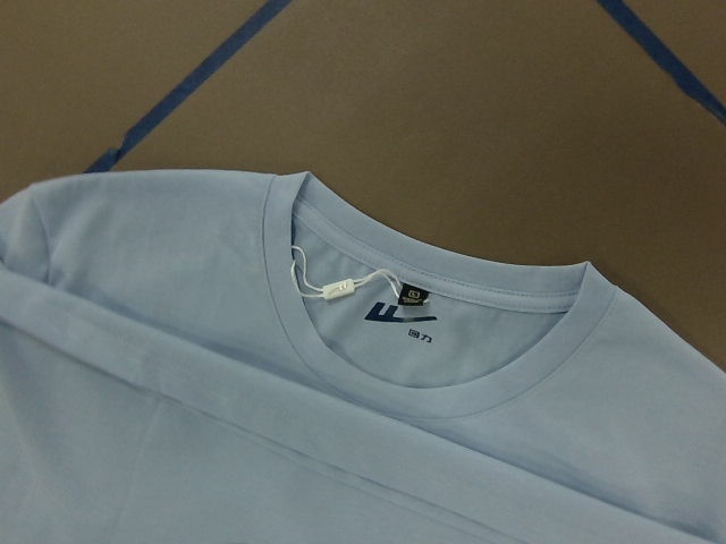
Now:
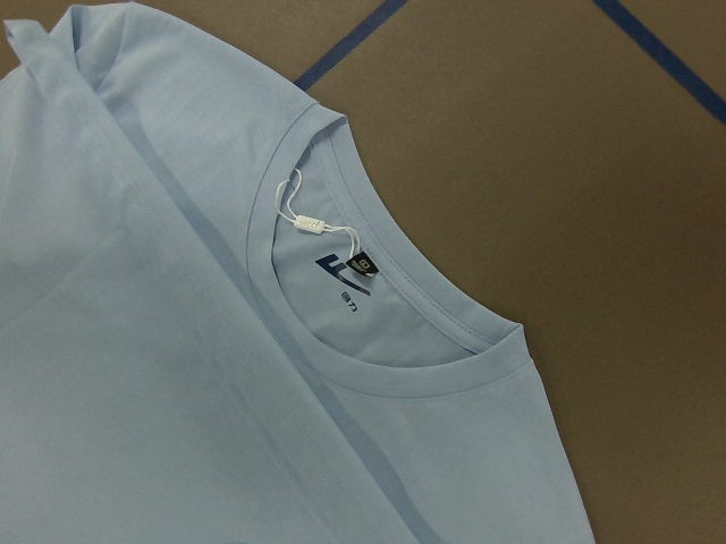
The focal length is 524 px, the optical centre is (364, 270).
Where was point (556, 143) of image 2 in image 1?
[506, 96]
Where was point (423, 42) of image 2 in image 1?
out of view
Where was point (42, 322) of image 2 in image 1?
out of view
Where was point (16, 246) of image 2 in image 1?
out of view
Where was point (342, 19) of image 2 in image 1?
out of view
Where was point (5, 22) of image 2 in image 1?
out of view
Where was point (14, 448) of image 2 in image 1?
out of view
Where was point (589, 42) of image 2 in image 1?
out of view
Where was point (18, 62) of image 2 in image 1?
out of view
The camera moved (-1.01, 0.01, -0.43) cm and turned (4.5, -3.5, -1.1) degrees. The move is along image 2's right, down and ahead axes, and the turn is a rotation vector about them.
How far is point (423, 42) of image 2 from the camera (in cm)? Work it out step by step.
Match in image 1: out of view, so can't triangulate
Estimated depth: about 31.6 cm
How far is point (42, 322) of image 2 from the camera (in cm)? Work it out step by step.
Match in image 1: out of view, so can't triangulate
Estimated depth: about 34.4 cm
